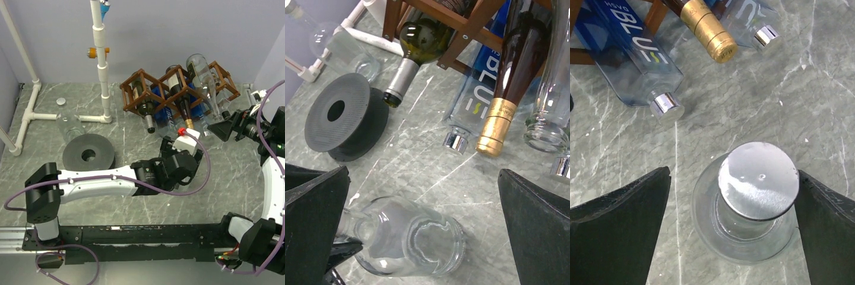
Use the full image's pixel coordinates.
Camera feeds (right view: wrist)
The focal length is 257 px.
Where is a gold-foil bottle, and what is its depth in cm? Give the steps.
Location: (706, 27)
Edge pixels: (692, 32), (713, 14)
Size in the image = √((713 - 692)² + (32 - 14)²) = 28 px
Physical size ≈ 2.8 cm
Distance = focal length · physical size / size in the image = 257 · 2.8 / 28 = 25.7 cm
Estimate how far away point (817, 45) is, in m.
0.415
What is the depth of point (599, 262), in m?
0.076
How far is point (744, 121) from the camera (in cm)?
37.0
